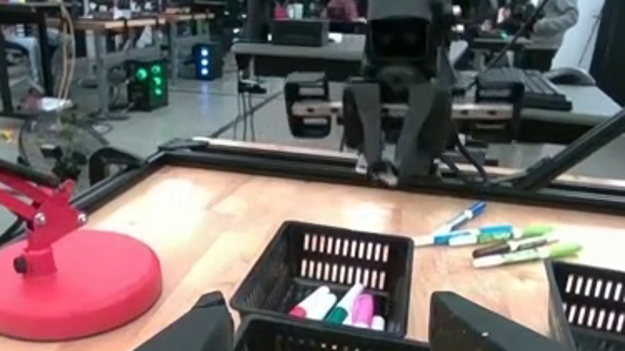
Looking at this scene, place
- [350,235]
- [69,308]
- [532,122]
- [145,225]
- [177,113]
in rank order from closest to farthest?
[69,308]
[350,235]
[145,225]
[532,122]
[177,113]

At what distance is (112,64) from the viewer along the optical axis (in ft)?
12.153

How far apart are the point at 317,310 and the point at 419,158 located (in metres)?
0.135

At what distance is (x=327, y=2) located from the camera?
1.177m

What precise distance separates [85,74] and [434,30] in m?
3.611

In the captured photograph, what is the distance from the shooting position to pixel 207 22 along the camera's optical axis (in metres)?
4.373

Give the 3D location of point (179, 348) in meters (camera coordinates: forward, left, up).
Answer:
(0.077, 0.020, -0.026)

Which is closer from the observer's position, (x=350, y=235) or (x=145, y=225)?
(x=350, y=235)

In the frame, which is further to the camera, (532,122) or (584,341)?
(532,122)

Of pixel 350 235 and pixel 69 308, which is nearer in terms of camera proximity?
pixel 69 308

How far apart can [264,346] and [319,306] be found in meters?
0.085

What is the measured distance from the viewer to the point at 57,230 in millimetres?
406

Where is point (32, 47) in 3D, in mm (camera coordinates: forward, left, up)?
(3514, 1858, 849)

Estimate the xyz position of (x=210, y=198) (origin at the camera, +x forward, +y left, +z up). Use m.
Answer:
(0.683, 0.131, -0.030)

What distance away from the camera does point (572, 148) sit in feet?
2.264

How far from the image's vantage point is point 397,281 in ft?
1.465

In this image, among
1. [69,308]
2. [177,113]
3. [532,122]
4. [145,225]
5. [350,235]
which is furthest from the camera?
[177,113]

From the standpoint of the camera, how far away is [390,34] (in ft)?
1.377

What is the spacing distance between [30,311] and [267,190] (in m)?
0.393

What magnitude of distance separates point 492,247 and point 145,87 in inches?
141.27

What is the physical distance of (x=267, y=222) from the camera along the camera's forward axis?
24.45 inches

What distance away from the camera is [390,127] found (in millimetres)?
419

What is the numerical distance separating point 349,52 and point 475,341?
1059 mm
